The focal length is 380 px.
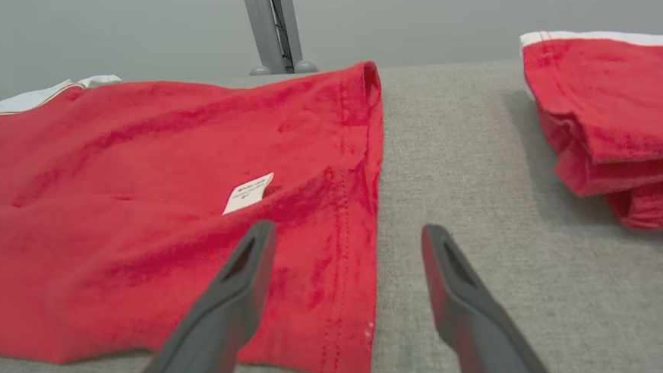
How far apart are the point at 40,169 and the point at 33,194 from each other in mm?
18

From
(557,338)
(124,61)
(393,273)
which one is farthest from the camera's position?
(124,61)

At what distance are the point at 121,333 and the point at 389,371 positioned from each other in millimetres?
105

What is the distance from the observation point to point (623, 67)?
0.188 metres

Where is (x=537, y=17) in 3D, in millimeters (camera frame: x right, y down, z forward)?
(310, -255, 555)

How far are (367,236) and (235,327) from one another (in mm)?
92

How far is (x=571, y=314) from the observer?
13.8 centimetres

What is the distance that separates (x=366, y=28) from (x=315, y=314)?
0.547 m

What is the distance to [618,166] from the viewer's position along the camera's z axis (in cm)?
14.1

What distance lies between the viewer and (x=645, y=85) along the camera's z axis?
0.167 metres

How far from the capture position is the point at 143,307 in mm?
150

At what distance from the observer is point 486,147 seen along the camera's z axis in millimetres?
222

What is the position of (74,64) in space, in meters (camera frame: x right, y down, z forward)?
(-0.443, -0.209, 0.667)

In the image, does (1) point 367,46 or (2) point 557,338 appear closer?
(2) point 557,338

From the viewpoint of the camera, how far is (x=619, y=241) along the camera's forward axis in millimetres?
160

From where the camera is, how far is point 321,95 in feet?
0.855

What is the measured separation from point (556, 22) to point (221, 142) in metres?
0.559

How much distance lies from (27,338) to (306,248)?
12.4cm

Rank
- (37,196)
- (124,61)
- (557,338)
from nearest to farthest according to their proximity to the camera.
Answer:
(557,338) < (37,196) < (124,61)

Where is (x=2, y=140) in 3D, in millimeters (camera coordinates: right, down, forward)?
(-244, -34, 283)

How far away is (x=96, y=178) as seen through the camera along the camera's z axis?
0.226 meters

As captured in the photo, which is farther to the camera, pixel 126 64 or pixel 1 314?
pixel 126 64
